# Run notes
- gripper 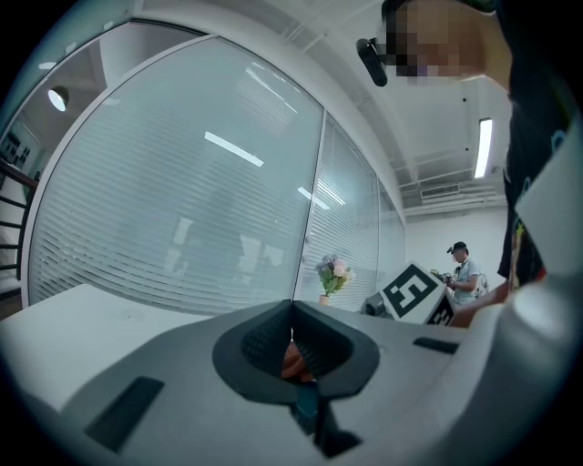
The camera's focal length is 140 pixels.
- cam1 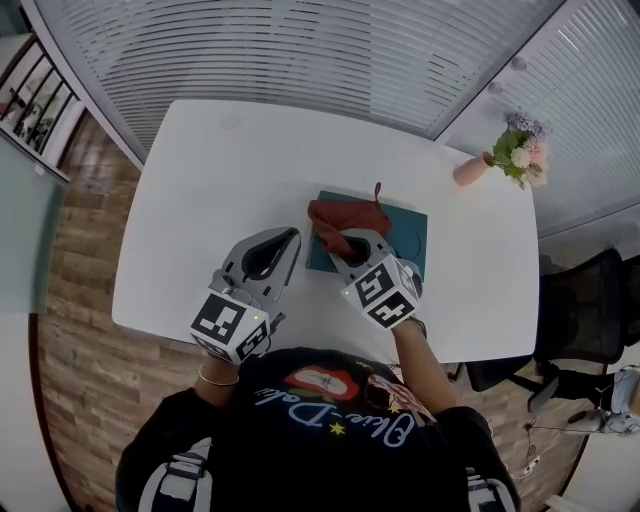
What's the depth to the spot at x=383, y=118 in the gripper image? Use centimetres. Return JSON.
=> {"answer_cm": 159.6}
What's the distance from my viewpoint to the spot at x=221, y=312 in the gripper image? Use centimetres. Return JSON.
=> {"answer_cm": 41.4}
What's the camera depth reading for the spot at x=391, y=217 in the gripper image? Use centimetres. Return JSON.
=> {"answer_cm": 181.7}
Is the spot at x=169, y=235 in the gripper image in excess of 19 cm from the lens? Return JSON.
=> {"answer": true}
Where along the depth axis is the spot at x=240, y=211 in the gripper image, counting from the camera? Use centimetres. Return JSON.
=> {"answer_cm": 49.3}
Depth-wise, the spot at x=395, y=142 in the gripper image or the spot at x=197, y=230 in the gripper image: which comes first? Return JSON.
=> {"answer": "spot at x=197, y=230 in the gripper image"}
